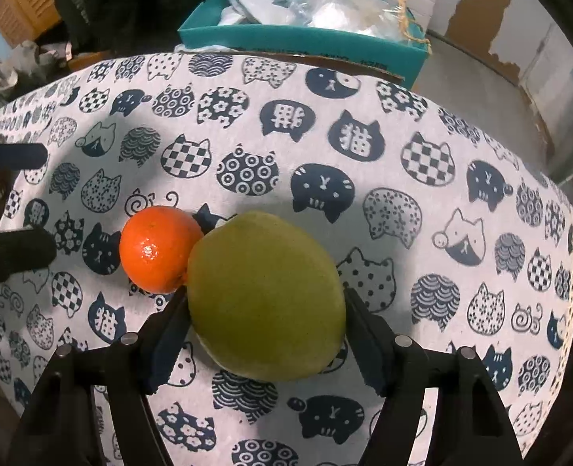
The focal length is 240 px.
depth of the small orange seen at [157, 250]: 10 cm
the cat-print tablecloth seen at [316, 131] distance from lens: 15 cm
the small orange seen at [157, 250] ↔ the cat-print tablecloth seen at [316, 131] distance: 12 cm
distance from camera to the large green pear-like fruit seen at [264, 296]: 8 cm
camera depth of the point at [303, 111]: 15 cm
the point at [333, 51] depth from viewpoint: 25 cm
